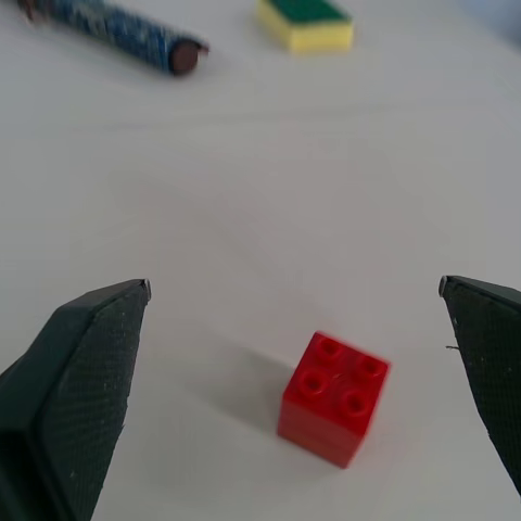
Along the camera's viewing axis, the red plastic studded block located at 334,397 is 150 millimeters out.
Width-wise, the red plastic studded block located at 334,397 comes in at 31 millimeters.
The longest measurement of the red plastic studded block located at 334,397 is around 44 millimeters.
